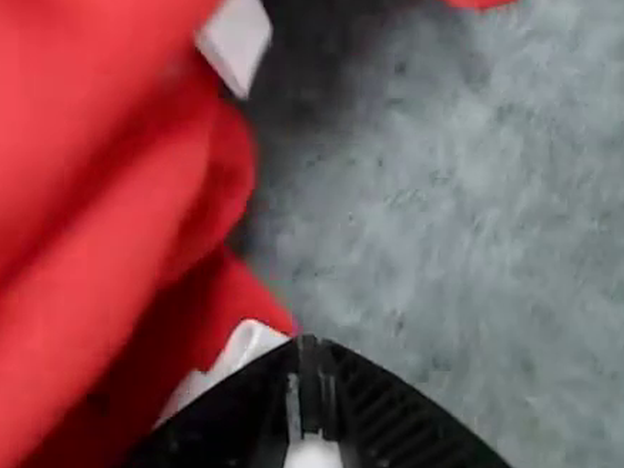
<question>Using depth, how far is the spot at pixel (39, 273) from the spot at pixel (506, 128)? Roughly is fine.</question>
<answer>10 cm</answer>
<question>distance camera the spot at pixel (24, 70)
Roughly is fine.</question>
<answer>7 cm</answer>
<question>Which one is deeper in the image, the spot at pixel (307, 417) or the spot at pixel (39, 273)?</question>
<answer>the spot at pixel (307, 417)</answer>
<question>Report the point-to-point distance between the spot at pixel (428, 461) and the spot at pixel (24, 70). Roughly is fine.</question>
<answer>7 cm</answer>
<question>how much further is the spot at pixel (506, 128) than the spot at pixel (69, 41) from the cam
Roughly is fine.</question>
<answer>7 cm</answer>
<question>Would you say the spot at pixel (428, 461) sits under 7 cm away from the camera?</question>
<answer>no</answer>
